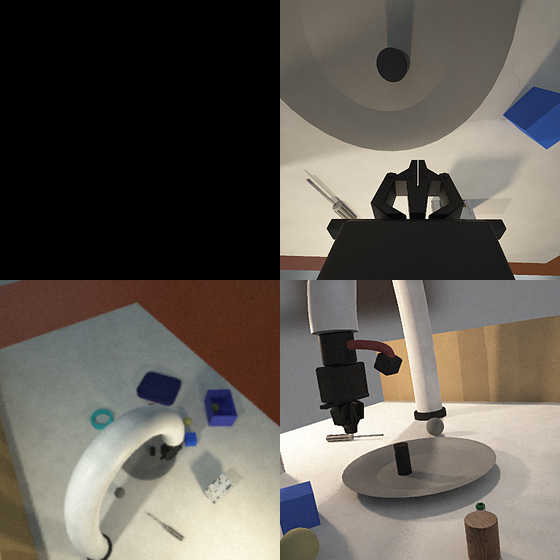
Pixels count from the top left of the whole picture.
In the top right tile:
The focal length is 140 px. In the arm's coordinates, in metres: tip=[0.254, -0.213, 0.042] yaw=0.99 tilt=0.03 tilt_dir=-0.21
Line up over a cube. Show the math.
Cube: pixel (537, 116)
Spot straight below the gripper: (417, 134)
Error right in the image ≈ 0.124 m
Error up in the image ≈ 0.037 m
Image right, in the arm's axes = (cos(yaw), sin(yaw)) = (cos(0.99), sin(0.99)) = (0.549, 0.836)
Image up, in the arm's axes = (-sin(yaw), cos(yaw)) = (-0.836, 0.549)
Move = error right × image right + error up × image up = 0.124 × (0.549, 0.836) + 0.037 × (-0.836, 0.549) = (0.037, 0.124) m
New position = tip + move = (0.254, -0.213) + (0.037, 0.124) = (0.291, -0.089) m
Length of the move = √(0.037² + 0.124²) = 0.129 m
Lined up before moving (within 0.02 m)? 0.129 ≥ 0.02, so no
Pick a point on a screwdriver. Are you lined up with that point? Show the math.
Screwdriver: pixel (336, 205)
Spot straight below the gripper: (417, 134)
Error right in the image ≈ -0.156 m
Error up in the image ≈ -0.163 m
Image right, in the arm's axes = (cos(yaw), sin(yaw)) = (cos(0.99), sin(0.99)) = (0.549, 0.836)
Image up, in the arm's axes = (-sin(yaw), cos(yaw)) = (-0.836, 0.549)
Move = error right × image right + error up × image up = -0.156 × (0.549, 0.836) + (-0.163) × (-0.836, 0.549) = (0.051, -0.220) m
New position = tip + move = (0.254, -0.213) + (0.051, -0.220) = (0.305, -0.433) m
Length of the move = √(0.051² + (-0.220)²) = 0.226 m
Lined up (within 0.02 m)? 0.226 ≥ 0.02, so no
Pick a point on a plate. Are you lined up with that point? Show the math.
Plate: pixel (351, 82)
Spot straight below the gripper: (417, 134)
Error right in the image ≈ -0.075 m
Error up in the image ≈ 0.062 m
Image right, in the arm's axes = (cos(yaw), sin(yaw)) = (cos(0.99), sin(0.99)) = (0.549, 0.836)
Image up, in the arm's axes = (-sin(yaw), cos(yaw)) = (-0.836, 0.549)
Move = error right × image right + error up × image up = -0.075 × (0.549, 0.836) + 0.062 × (-0.836, 0.549) = (-0.093, -0.029) m
New position = tip + move = (0.254, -0.213) + (-0.093, -0.029) = (0.161, -0.242) m
Length of the move = √((-0.093)² + (-0.029)²) = 0.097 m
Lined up (within 0.02 m)? 0.097 ≥ 0.02, so no
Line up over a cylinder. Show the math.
Cylinder: pixel (392, 64)
Spot straight below the gripper: (417, 134)
Error right in the image ≈ -0.020 m
Error up in the image ≈ 0.083 m
Image right, in the arm's axes = (cos(yaw), sin(yaw)) = (cos(0.99), sin(0.99)) = (0.549, 0.836)
Image up, in the arm's axes = (-sin(yaw), cos(yaw)) = (-0.836, 0.549)
Move = error right × image right + error up × image up = -0.020 × (0.549, 0.836) + 0.083 × (-0.836, 0.549) = (-0.080, 0.029) m
New position = tip + move = (0.254, -0.213) + (-0.080, 0.029) = (0.174, -0.184) m
Length of the move = √((-0.080)² + 0.029²) = 0.085 m
Lined up before moving (within 0.02 m)? 0.085 ≥ 0.02, so no
